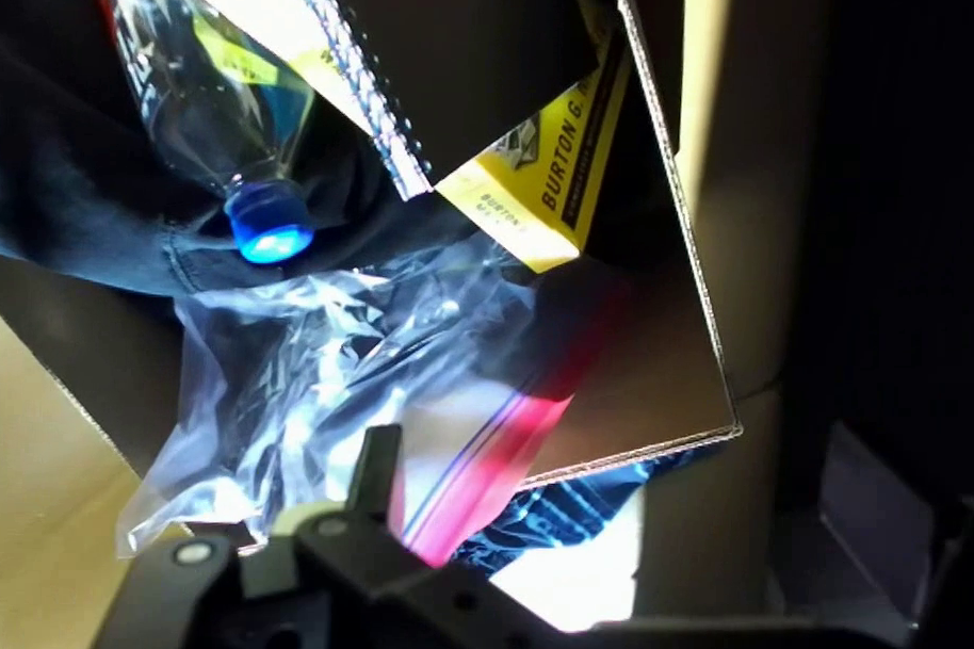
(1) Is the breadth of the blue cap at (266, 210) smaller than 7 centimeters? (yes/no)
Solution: Yes
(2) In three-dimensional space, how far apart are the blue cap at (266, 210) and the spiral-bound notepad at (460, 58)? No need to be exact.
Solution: Around 11 centimeters
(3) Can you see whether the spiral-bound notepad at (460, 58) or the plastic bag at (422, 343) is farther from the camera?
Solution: The plastic bag
